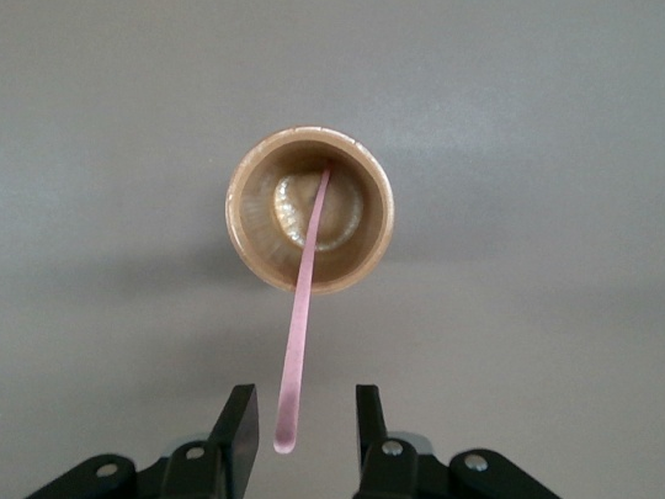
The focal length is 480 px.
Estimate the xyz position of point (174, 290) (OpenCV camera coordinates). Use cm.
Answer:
(-12.1, 3.1, 36.7)

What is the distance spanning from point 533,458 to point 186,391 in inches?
11.01

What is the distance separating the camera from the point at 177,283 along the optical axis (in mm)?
366

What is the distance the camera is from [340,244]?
1.140 ft

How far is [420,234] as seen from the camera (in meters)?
0.359

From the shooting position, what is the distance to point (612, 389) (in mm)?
371

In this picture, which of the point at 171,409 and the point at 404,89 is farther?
the point at 171,409

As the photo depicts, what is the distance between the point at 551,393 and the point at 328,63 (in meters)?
0.305

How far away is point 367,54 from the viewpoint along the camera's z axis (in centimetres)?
34.5

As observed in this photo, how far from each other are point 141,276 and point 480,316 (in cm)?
26.2

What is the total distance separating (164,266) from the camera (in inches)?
14.35

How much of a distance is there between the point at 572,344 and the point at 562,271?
58 millimetres

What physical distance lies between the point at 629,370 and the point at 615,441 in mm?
59

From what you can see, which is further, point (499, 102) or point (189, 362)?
point (189, 362)

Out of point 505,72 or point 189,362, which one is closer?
point 505,72

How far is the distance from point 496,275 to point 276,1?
26.1 centimetres

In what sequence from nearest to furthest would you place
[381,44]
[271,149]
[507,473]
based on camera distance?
1. [507,473]
2. [271,149]
3. [381,44]

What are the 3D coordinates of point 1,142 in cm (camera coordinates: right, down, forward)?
(-24.9, -8.1, 35.5)

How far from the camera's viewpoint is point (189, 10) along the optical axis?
34.3 cm

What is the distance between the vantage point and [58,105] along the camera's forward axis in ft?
1.153

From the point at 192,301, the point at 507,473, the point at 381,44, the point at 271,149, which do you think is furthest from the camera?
the point at 192,301

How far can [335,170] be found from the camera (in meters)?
0.342

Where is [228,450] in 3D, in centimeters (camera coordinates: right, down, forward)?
(-2.7, 5.2, 12.5)
